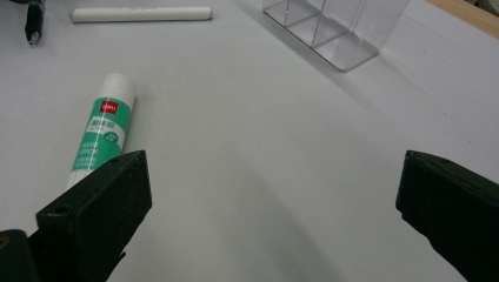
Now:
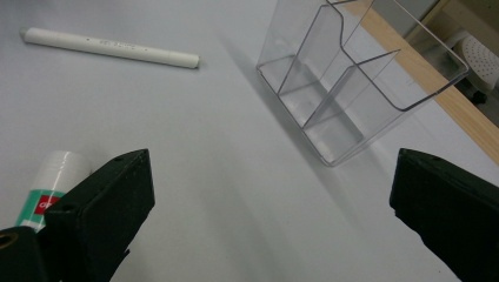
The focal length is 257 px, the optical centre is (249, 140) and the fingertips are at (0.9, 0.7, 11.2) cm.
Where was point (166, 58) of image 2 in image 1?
[184, 14]
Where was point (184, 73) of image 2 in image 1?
[201, 25]
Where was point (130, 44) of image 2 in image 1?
[152, 7]
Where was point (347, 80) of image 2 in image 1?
out of view
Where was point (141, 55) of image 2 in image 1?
[163, 15]
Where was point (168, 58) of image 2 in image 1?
[185, 13]
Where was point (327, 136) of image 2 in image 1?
[336, 50]
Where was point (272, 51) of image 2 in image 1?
out of view
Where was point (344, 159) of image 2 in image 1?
[356, 65]
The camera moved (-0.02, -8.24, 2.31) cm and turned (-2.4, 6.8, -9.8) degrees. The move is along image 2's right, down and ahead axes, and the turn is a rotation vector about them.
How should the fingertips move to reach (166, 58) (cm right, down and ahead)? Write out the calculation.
Match in image 1: (184, 14)
Lens distortion: small
Without the rotation = (184, 14) rotated by (2.4, -6.8, 9.8) degrees = (174, -17)
Disparity in y = -17 - 58 = -75 px
Pixels from centre = -17 - 140 = -157 px
Depth = (focal length * move down - pixels from centre * move ahead) / disparity = (257 * (-8.24) - (-157) * 2.31) / (-75) = (-2117.68 - (-362.67)) / (-75) = -1755.01 / (-75) = 23.4 cm
Right of the camera = (x - centre x) * depth / focal length = (166 - 249) * 23.4 / 257 = -7.6 cm
Down from the camera = (y - centre y) * depth / focal length = (58 - 140) * 23.4 / 257 = -7.5 cm
Offset = (right, down, depth) - fingertips = (-7.6, -7.5, 23.4) - (0.9, 0.7, 11.2) = (-8.5, -8.2, 12.2) cm
Between the fingers? no
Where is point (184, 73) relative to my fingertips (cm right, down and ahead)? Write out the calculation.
Match in image 1: (201, 25)
Lens distortion: small
Without the rotation = (201, 25) rotated by (2.4, -6.8, 9.8) degrees = (190, -1)
Disparity in y = -1 - 73 = -74 px
Pixels from centre = -1 - 140 = -141 px
Depth = (focal length * move down - pixels from centre * move ahead) / disparity = (257 * (-8.24) - (-141) * 2.31) / (-74) = (-2117.68 - (-325.71)) / (-74) = -1791.97 / (-74) = 24.2 cm
Right of the camera = (x - centre x) * depth / focal length = (184 - 249) * 24.2 / 257 = -6.1 cm
Down from the camera = (y - centre y) * depth / focal length = (73 - 140) * 24.2 / 257 = -6.3 cm
Offset = (right, down, depth) - fingertips = (-6.1, -6.3, 24.2) - (0.9, 0.7, 11.2) = (-7.0, -7.0, 13.0) cm
Between the fingers? no
